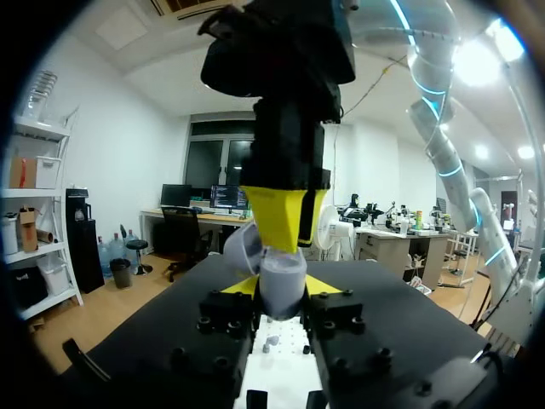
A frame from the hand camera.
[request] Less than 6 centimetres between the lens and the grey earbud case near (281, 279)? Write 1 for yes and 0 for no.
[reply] 0
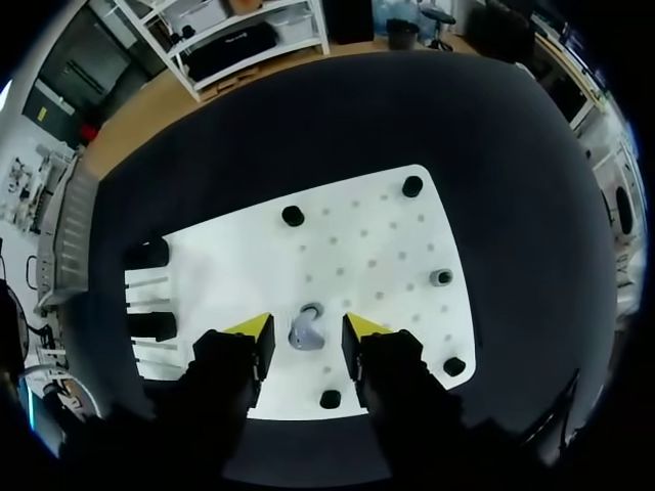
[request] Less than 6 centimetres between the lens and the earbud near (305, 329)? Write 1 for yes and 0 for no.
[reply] 0
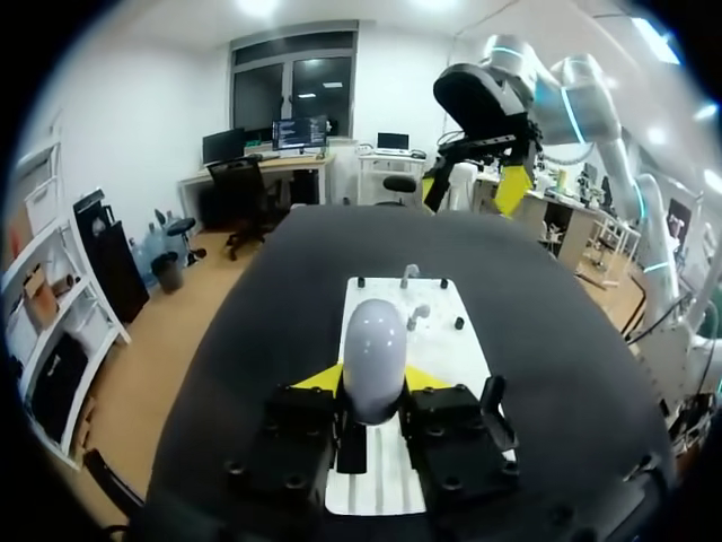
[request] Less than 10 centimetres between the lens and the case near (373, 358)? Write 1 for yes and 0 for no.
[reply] 1
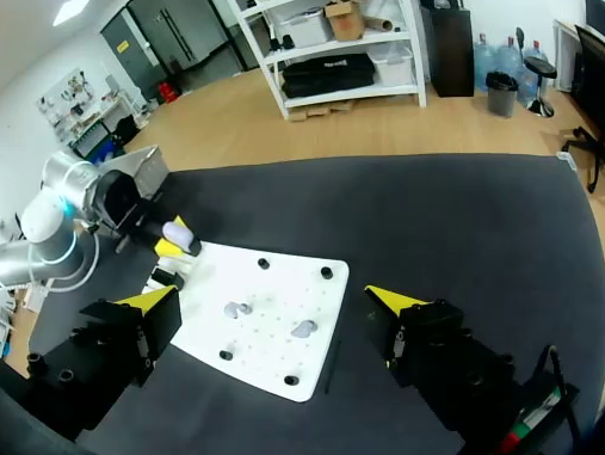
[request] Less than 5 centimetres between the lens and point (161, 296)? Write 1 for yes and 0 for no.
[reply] 0
